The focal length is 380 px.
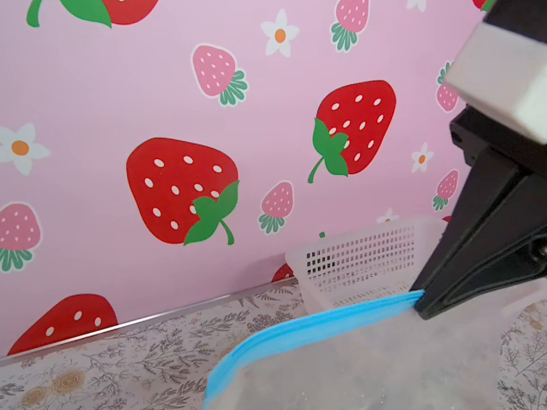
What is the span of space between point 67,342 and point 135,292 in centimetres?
12.3

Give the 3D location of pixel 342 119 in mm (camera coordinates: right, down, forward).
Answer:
(128, -146, 711)

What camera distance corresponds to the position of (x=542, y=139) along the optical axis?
123 millimetres

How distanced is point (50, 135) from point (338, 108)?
45.9 cm

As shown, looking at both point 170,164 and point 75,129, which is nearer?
point 75,129

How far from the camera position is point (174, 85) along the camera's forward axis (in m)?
0.566

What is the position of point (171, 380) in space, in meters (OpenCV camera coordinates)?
(-0.143, 0.232, 0.537)

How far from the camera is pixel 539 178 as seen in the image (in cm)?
16.4

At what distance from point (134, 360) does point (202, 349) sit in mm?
100

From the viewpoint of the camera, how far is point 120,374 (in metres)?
0.546

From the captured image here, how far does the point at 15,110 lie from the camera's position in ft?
1.619

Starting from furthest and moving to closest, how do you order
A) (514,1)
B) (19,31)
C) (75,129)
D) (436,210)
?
(436,210), (75,129), (19,31), (514,1)

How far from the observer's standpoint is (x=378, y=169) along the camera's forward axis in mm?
792

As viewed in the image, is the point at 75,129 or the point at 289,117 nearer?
the point at 75,129

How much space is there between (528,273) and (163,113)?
506 mm

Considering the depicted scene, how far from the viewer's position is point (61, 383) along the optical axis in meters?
0.532

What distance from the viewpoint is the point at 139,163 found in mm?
583

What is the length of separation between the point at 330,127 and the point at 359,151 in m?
0.086

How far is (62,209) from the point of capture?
1.832ft

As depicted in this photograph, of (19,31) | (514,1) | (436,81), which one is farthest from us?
(436,81)

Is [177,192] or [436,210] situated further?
[436,210]

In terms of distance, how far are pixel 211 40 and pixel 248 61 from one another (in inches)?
2.49

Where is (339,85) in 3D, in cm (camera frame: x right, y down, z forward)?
(11.7, -19.5, 68.4)
